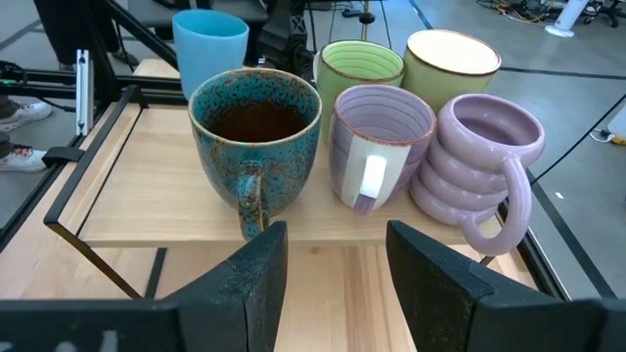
Would a hand coming straight in from the left edge of the frame pass the handle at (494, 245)'s horizontal position before reaching the dark mug's?
=> no
If the image is rotated 180 degrees, which side of the dark mug does the handle end up on: right or left?
=> left
